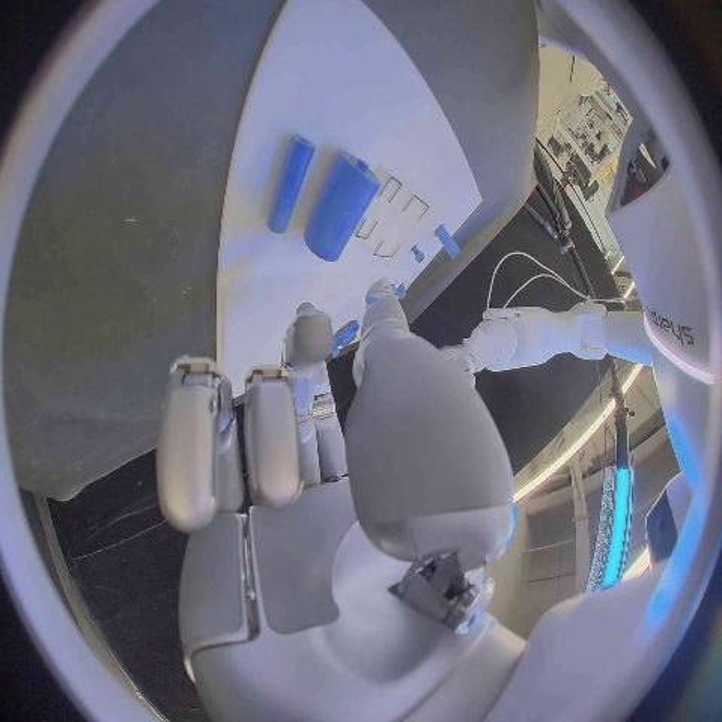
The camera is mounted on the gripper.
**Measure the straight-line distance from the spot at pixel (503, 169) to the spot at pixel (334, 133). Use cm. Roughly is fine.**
~34 centimetres

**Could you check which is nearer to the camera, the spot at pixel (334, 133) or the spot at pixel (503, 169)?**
the spot at pixel (334, 133)

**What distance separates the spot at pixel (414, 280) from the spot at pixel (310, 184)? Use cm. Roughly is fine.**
~35 centimetres

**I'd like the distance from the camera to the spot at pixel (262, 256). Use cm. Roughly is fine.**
~14 centimetres

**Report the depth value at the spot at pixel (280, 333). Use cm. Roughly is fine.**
~25 centimetres

